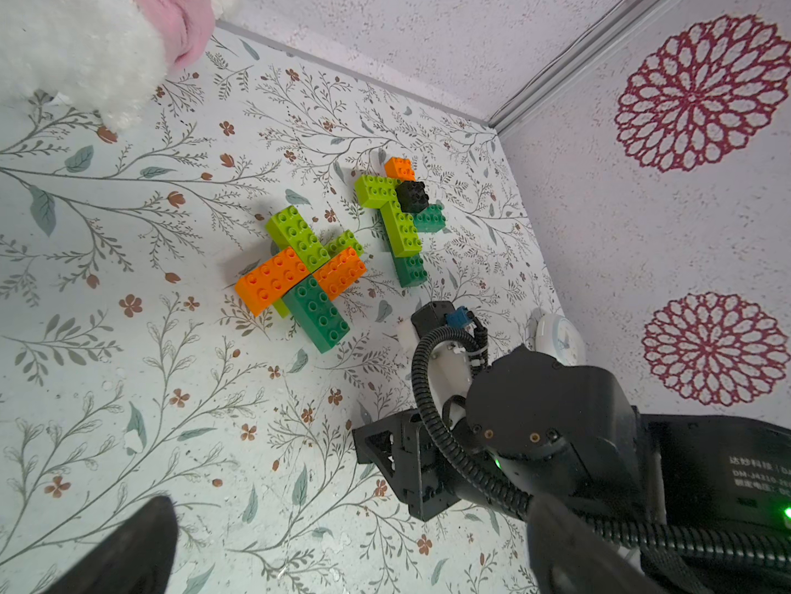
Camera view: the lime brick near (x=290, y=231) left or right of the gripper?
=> left
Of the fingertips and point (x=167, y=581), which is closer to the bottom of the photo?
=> point (x=167, y=581)
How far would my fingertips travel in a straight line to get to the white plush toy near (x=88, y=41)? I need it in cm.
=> 32 cm
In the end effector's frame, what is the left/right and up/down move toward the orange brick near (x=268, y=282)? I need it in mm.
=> left by 81 mm, down by 46 mm
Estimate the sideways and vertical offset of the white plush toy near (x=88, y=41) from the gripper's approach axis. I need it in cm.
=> left by 18 cm, up by 13 cm
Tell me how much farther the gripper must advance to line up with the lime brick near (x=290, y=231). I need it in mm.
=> 287 mm
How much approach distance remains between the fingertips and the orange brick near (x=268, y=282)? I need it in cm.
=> 25 cm
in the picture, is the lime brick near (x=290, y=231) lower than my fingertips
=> no
